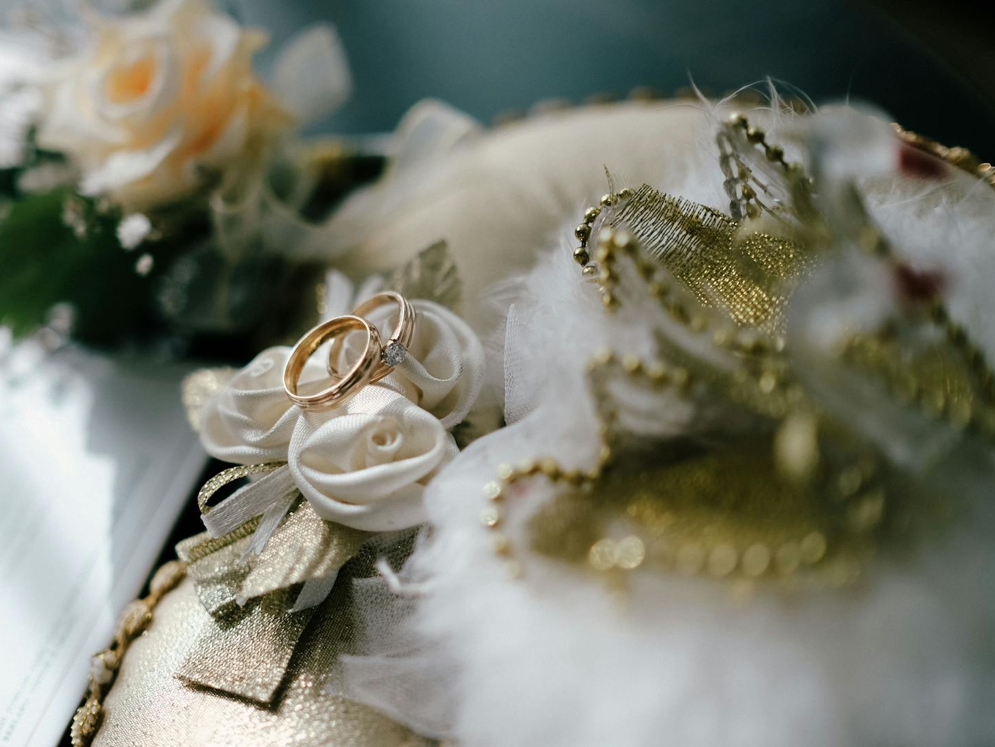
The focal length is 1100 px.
- real length of the gold wedding ring seen at (341,382)?
- 2.0 cm
- Work out how far the gold wedding ring seen at (341,382) is from the camera's viewpoint.
- 19.1 cm
- Can you tell how far the green leaf seen at (36,278) is from the camera?
- 26.6 cm
- Longest side of the diamond engagement ring seen at (391,343) — how long?
- 1.8 cm
- i need the depth for the diamond engagement ring seen at (391,343)
- 19.3 cm
